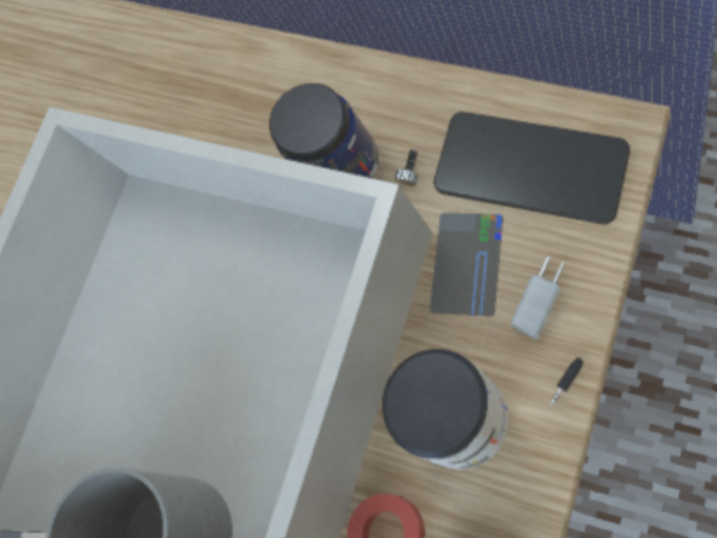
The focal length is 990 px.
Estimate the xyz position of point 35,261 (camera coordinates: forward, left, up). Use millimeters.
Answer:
(837, 256, 8)

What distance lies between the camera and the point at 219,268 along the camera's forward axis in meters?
0.874

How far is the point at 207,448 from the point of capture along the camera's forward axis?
2.740 feet

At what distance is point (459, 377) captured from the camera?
68.2 cm

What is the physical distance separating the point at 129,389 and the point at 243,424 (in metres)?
0.107

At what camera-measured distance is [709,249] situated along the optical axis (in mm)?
1633

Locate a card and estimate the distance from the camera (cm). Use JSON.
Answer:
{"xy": [467, 264], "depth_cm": 81.5}

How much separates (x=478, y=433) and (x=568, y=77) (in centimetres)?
69.4

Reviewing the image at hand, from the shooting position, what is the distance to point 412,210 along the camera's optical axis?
76.5 centimetres

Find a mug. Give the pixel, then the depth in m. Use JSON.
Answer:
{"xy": [127, 535], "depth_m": 0.831}

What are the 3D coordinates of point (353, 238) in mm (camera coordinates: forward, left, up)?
(847, 4, 26)

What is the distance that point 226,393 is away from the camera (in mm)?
843

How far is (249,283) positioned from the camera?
2.830 ft

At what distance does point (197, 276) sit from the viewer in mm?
878

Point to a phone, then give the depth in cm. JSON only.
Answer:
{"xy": [533, 167], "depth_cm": 81.2}
